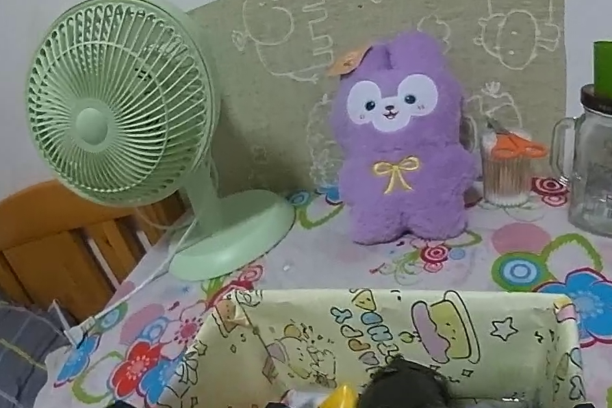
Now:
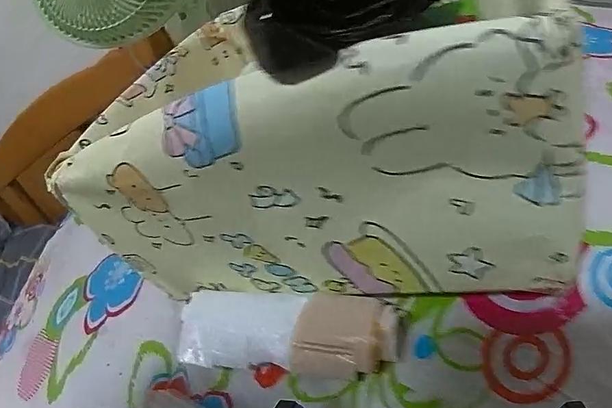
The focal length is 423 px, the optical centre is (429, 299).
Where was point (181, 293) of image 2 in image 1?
out of view
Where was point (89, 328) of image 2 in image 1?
out of view
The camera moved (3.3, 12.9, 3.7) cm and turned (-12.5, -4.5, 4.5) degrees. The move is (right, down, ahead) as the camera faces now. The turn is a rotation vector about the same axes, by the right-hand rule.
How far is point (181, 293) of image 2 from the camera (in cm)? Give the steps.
Same point in image 1: out of view, so can't triangulate
Estimated depth ~ 17.8 cm
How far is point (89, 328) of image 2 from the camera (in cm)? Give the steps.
Same point in image 1: out of view, so can't triangulate
Estimated depth ~ 20.7 cm
